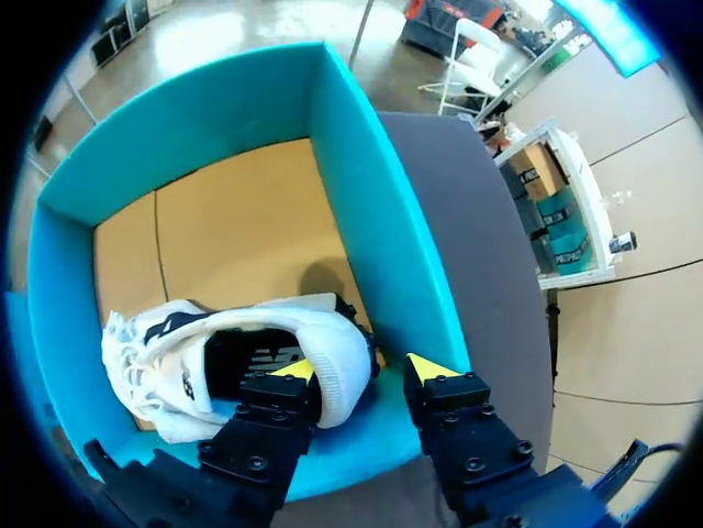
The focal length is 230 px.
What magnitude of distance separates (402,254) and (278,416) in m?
0.105

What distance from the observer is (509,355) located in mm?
289

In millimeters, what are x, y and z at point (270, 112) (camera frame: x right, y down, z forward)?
(-97, -159, 179)

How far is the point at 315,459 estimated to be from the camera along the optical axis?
94mm

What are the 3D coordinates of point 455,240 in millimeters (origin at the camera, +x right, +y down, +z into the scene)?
(117, -40, 289)

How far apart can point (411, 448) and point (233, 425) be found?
0.302 feet

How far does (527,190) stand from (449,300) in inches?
50.04

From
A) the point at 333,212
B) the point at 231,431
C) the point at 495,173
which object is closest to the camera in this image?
the point at 231,431

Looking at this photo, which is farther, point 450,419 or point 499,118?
point 499,118

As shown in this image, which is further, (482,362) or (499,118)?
(499,118)

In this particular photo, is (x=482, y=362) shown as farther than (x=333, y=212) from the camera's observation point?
Yes

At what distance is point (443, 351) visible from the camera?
121mm

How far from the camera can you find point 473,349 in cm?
27.1

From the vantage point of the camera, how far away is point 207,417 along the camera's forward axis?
0.313ft

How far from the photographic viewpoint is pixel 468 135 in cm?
34.1

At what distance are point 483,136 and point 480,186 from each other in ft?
3.862

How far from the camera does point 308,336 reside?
0.325 feet

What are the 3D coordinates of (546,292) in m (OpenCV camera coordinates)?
(1.446, 0.173, 1.449)

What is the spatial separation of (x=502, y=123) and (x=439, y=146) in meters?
1.306

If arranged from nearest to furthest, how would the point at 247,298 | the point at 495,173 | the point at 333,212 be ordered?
the point at 247,298 < the point at 333,212 < the point at 495,173

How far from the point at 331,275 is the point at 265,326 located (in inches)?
4.71

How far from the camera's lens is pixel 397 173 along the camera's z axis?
0.374ft

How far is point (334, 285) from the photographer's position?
9.16 inches
